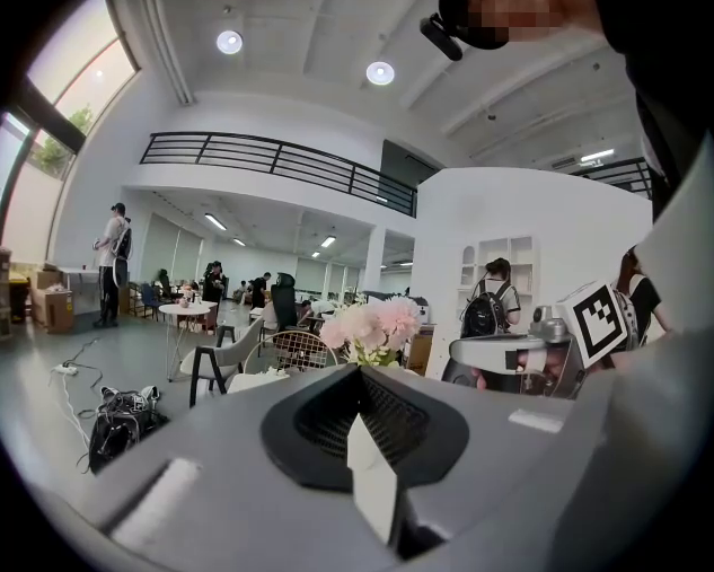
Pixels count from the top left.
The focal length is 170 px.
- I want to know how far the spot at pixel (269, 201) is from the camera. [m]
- 2.519 m.
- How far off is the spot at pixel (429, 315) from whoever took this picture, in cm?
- It's 282.1 cm away.
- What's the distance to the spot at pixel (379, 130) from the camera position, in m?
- It's about 3.223 m away.
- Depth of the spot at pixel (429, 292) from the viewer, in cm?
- 292.2 cm or so.
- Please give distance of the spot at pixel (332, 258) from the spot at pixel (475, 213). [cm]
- 470.2 cm or so.
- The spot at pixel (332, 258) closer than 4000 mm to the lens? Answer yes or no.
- No.
